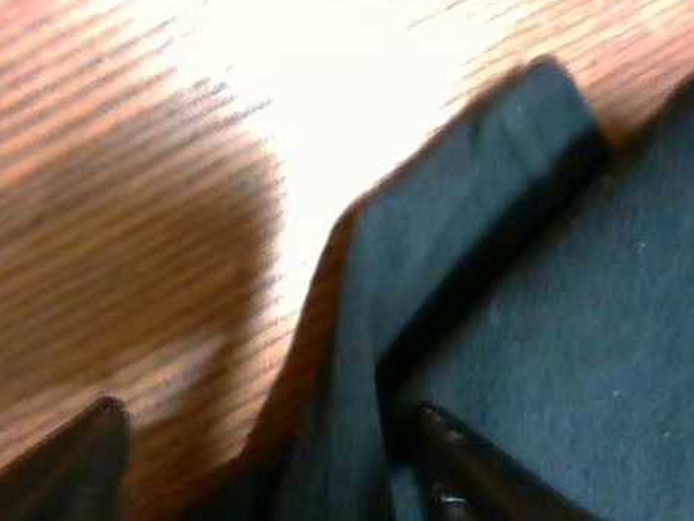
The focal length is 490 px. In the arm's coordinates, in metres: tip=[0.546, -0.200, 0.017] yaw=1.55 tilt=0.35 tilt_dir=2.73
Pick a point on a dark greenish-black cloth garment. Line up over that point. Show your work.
Dark greenish-black cloth garment: pixel (547, 312)
Spot straight below the gripper: (260, 385)
Error right in the picture ~ 0.059 m
Error up in the picture ~ 0.020 m
Picture right, in the arm's axes = (cos(yaw), sin(yaw)) = (cos(1.55), sin(1.55)) = (0.021, 1.000)
Picture up, in the arm's axes = (-sin(yaw), cos(yaw)) = (-1.000, 0.021)
Move = error right * picture right + error up * picture up = 0.059 * (0.021, 1.000) + 0.020 * (-1.000, 0.021) = (-0.019, 0.059) m
New position = tip + move = (0.546, -0.200) + (-0.019, 0.059) = (0.527, -0.141) m
Length of the move = sqrt((-0.019)**2 + 0.059**2) = 0.062 m
Lined up to begin with (within 0.02 m)? 0.062 >= 0.02, so no
